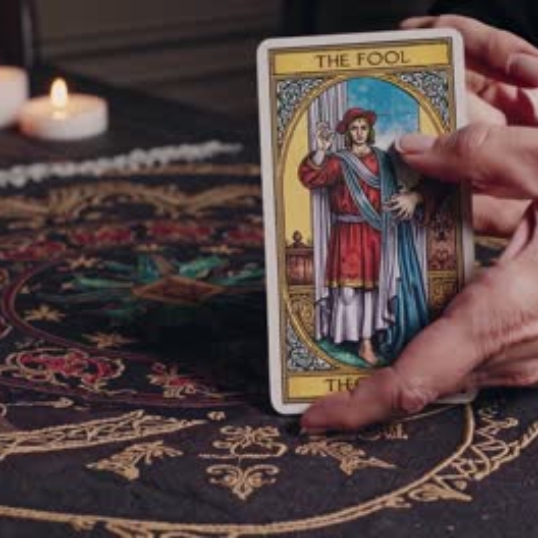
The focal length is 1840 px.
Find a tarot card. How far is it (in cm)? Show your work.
Pixel: (355, 202)
Endpoints: (339, 390), (371, 35)
Size in pixels = √((371 - 339)² + (390 - 35)²) = 356 px
Actual size ≈ 11.4 cm
Depth = focal length · actual size / size in pixels = 1840 · 11.4 / 356 = 58.9 cm
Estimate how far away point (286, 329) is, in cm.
58.9
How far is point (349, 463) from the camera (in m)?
0.549
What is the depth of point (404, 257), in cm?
58.8
